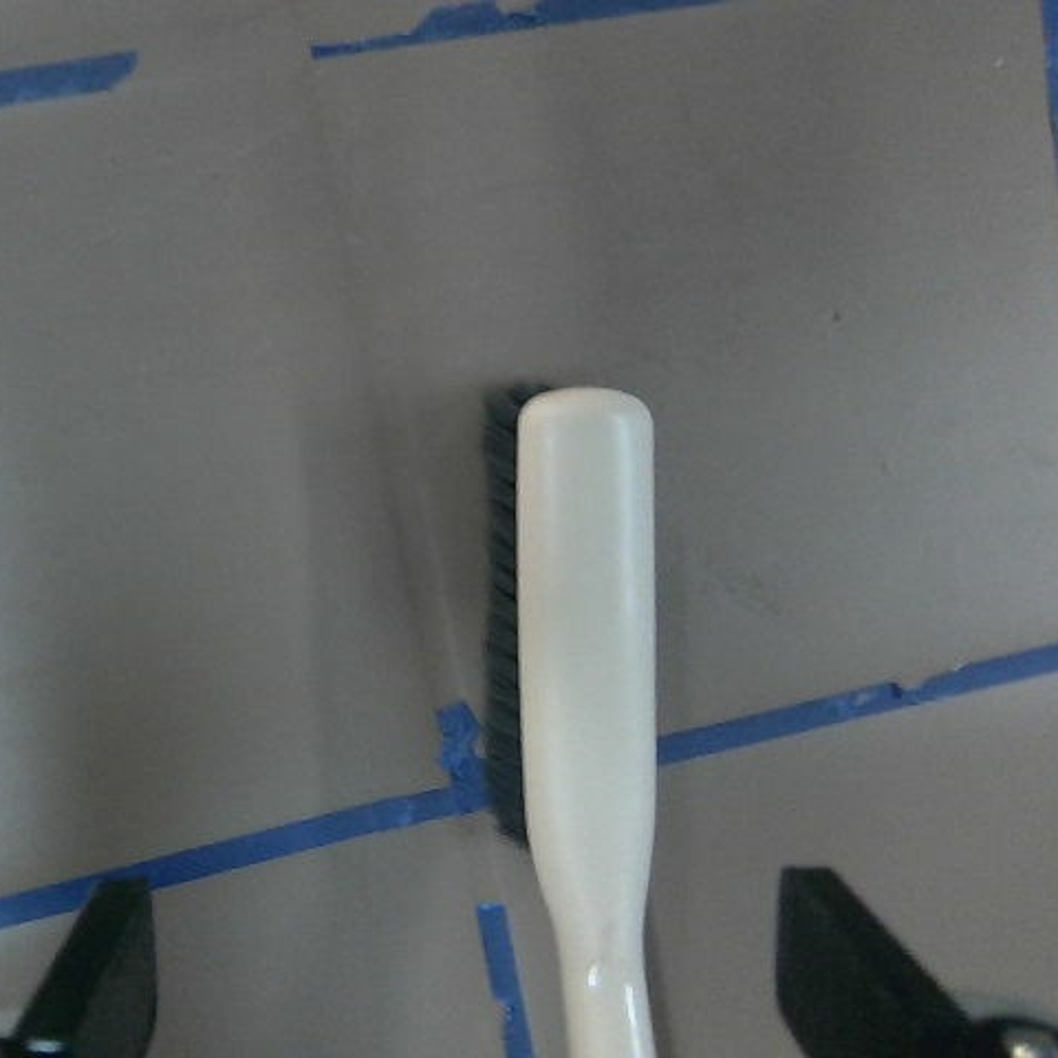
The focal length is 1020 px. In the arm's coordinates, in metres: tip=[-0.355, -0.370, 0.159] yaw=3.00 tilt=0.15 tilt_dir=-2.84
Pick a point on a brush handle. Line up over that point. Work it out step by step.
Brush handle: at (585, 574)
Where the gripper would land: (351, 689)
Error right in the picture ≈ 0.061 m
Error up in the picture ≈ 0.039 m
Picture right, in the arm's axes = (cos(yaw), sin(yaw)) = (cos(3.00), sin(3.00)) = (-0.990, 0.141)
Picture up, in the arm's axes = (-sin(yaw), cos(yaw)) = (-0.141, -0.990)
Move = error right × picture right + error up × picture up = 0.061 × (-0.990, 0.141) + 0.039 × (-0.141, -0.990) = (-0.066, -0.030) m
Goal = tip + move = (-0.355, -0.370) + (-0.066, -0.030) = (-0.421, -0.400) m
Length of the move = √((-0.066)² + (-0.030)²) = 0.072 m
Lined up already (within 0.02 m)? 0.072 ≥ 0.02, so no
